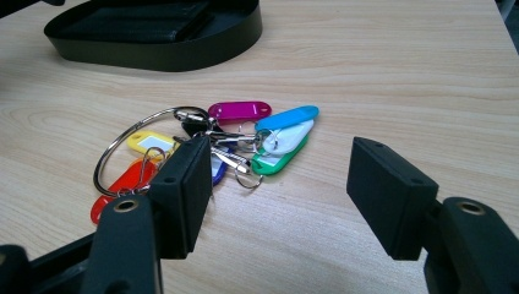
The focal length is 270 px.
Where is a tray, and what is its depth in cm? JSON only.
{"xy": [152, 55], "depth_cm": 26.2}
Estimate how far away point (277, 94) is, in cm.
22.0
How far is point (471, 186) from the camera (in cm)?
14.1
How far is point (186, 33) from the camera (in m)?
0.300
